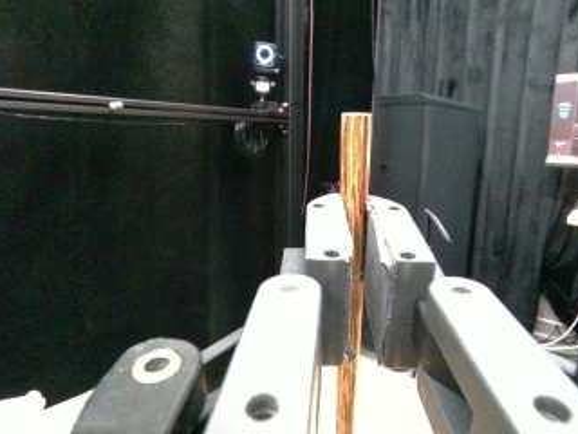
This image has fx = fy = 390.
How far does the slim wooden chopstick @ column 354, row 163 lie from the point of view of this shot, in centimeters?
9.8 cm.
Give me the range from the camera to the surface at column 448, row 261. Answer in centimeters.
171.6 cm.
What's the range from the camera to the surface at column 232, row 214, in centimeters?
138.8 cm.
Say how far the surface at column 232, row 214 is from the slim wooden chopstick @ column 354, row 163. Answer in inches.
51.5 in.
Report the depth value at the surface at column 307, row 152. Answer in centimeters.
151.8 cm.
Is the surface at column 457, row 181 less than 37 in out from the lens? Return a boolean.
False
